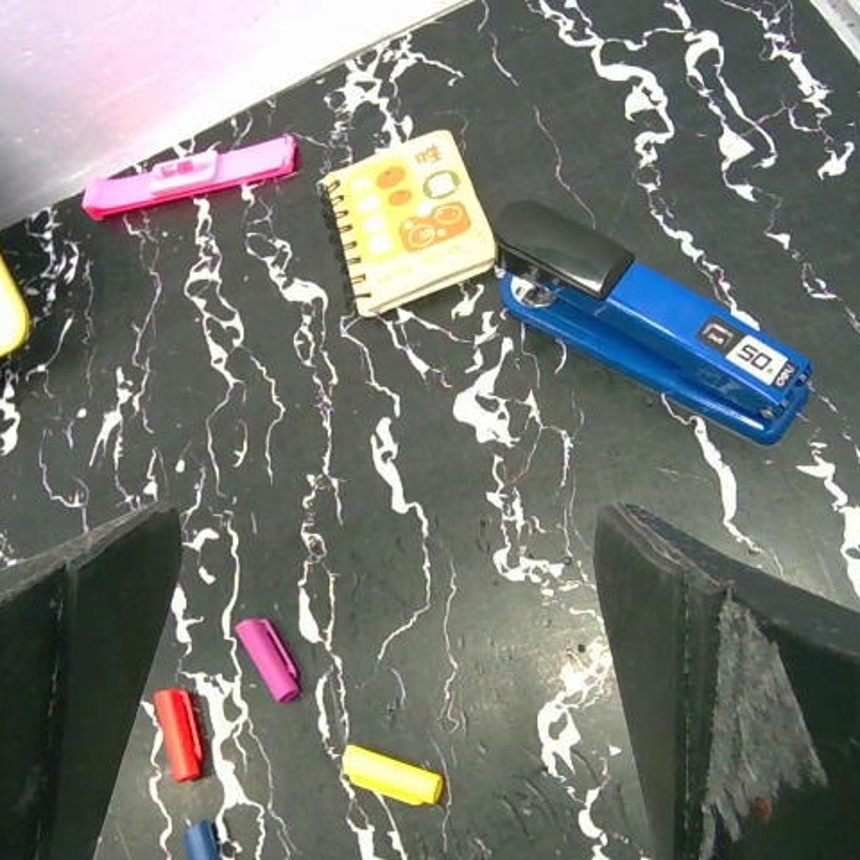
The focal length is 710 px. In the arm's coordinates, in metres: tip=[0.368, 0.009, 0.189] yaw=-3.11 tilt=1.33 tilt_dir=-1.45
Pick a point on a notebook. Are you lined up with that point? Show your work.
Notebook: at (409, 242)
Going straight down, the gripper lands at: (539, 639)
Error right in the picture ≈ -0.050 m
Error up in the picture ≈ 0.213 m
Picture right, in the arm's axes = (cos(yaw), sin(yaw)) = (cos(-3.11), sin(-3.11)) = (-1.000, -0.032)
Picture up, in the arm's axes = (-sin(yaw), cos(yaw)) = (0.032, -1.000)
Move = error right × picture right + error up × picture up = -0.050 × (-1.000, -0.032) + 0.213 × (0.032, -1.000) = (0.057, -0.211) m
Target = tip + move = (0.368, 0.009) + (0.057, -0.211) = (0.425, -0.202) m
Distance to move = √(0.057² + (-0.211)²) = 0.219 m
Lined up (within 0.02 m)? 0.219 ≥ 0.02, so no
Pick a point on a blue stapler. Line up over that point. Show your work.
Blue stapler: at (656, 343)
Going straight down, the gripper lands at: (539, 639)
Error right in the picture ≈ 0.066 m
Error up in the picture ≈ 0.111 m
Picture right, in the arm's axes = (cos(yaw), sin(yaw)) = (cos(-3.11), sin(-3.11)) = (-1.000, -0.032)
Picture up, in the arm's axes = (-sin(yaw), cos(yaw)) = (0.032, -1.000)
Move = error right × picture right + error up × picture up = 0.066 × (-1.000, -0.032) + 0.111 × (0.032, -1.000) = (-0.062, -0.113) m
Target = tip + move = (0.368, 0.009) + (-0.062, -0.113) = (0.306, -0.104) m
Distance to move = √((-0.062)² + (-0.113)²) = 0.129 m
Lined up already (within 0.02 m)? 0.129 ≥ 0.02, so no
